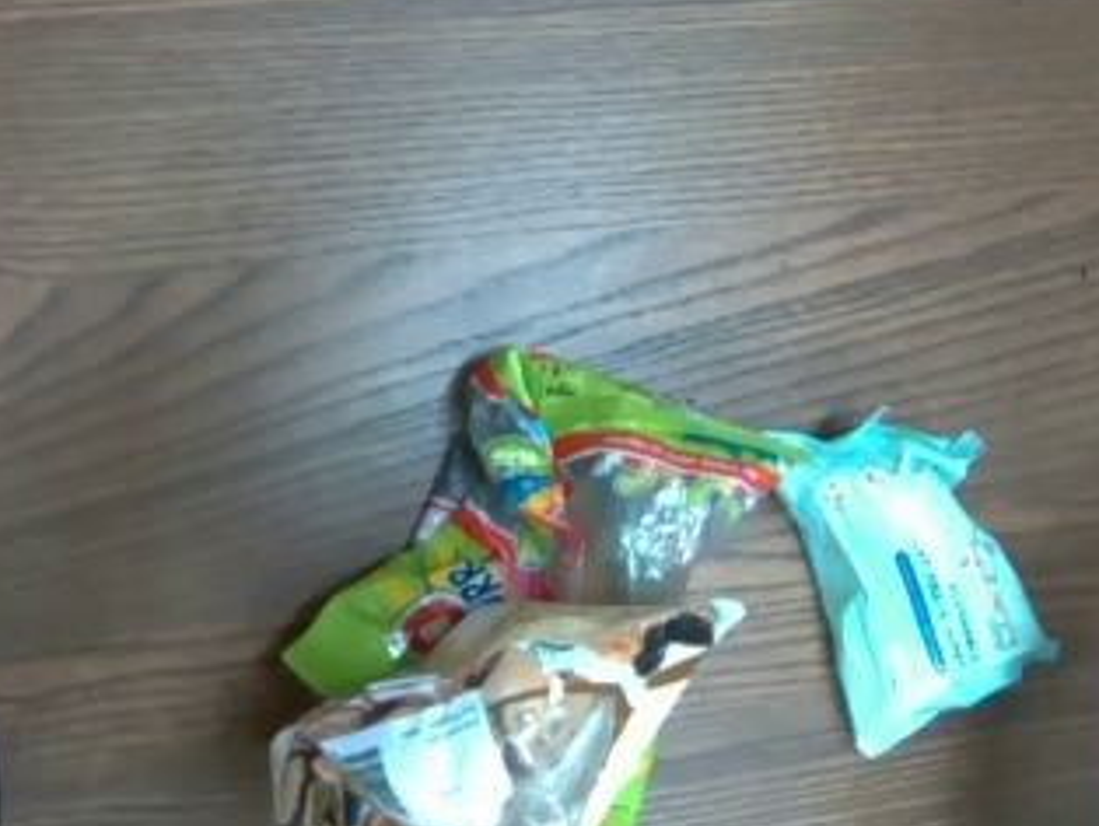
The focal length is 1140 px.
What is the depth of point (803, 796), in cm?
42.6
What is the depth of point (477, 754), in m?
0.310
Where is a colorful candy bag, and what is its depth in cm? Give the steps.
Position in the image: (936, 631)
Edge pixels: (875, 419), (960, 708)
Size in the image = √((960 - 875)² + (708 - 419)²) = 301 px
Real size ≈ 10.5 cm
Depth = focal length · real size / size in the image = 1140 · 10.5 / 301 = 39.8 cm
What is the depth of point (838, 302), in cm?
43.7
